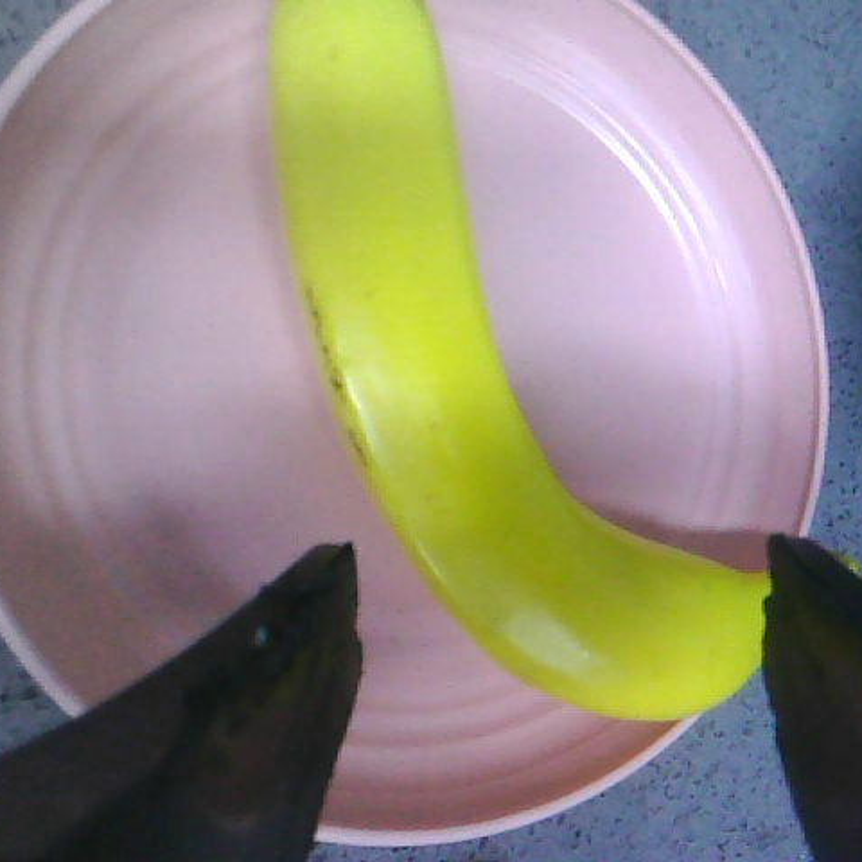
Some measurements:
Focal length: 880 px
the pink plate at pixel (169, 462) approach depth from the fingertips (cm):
6.5
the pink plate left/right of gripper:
left
